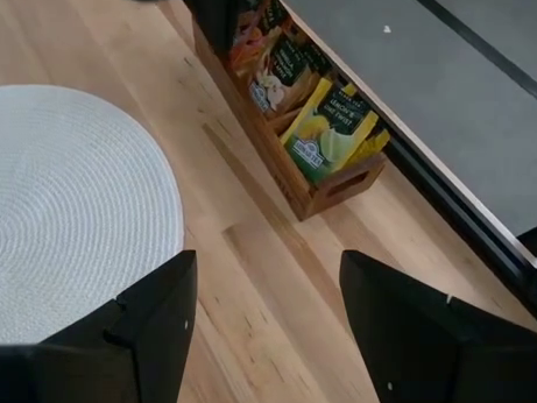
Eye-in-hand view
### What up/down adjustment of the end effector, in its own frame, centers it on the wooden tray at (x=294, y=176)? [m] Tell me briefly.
Go 0.039 m down.

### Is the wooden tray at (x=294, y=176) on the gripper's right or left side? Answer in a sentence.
To bring the tool in line with the wooden tray at (x=294, y=176), nudge it right.

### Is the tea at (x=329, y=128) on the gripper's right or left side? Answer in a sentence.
To bring the tool in line with the tea at (x=329, y=128), nudge it right.

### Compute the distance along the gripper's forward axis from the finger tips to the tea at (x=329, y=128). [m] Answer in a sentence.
Along where the gripper points, the separation between its tips and the tea at (x=329, y=128) is 0.225 m.

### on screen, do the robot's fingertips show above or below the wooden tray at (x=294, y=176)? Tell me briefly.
The robot's fingertips appear below the wooden tray at (x=294, y=176) in the photo.

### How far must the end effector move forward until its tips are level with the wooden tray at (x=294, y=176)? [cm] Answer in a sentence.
To be level with the wooden tray at (x=294, y=176), the gripper must still advance 21.4 cm.

